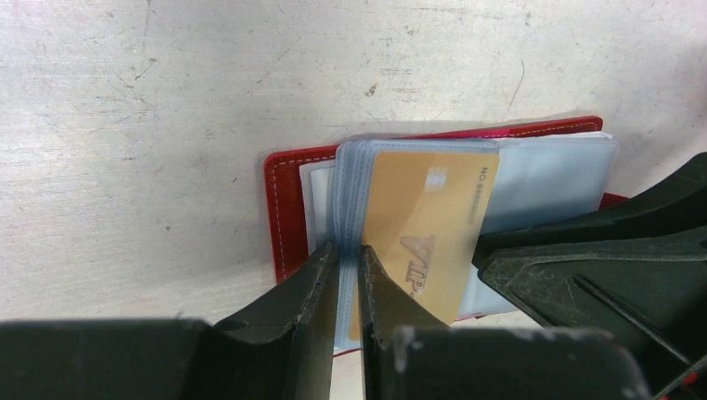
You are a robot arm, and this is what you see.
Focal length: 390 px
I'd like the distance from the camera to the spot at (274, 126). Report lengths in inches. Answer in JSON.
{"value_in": 5.0}
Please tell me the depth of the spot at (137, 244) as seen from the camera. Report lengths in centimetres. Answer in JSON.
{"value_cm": 13.0}
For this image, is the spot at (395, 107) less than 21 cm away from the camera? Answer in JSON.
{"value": true}
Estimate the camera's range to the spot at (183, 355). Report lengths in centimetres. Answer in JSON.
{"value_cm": 3.2}
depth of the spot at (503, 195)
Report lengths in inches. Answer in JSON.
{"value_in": 6.6}
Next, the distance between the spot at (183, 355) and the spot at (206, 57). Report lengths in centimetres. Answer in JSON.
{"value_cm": 10.0}
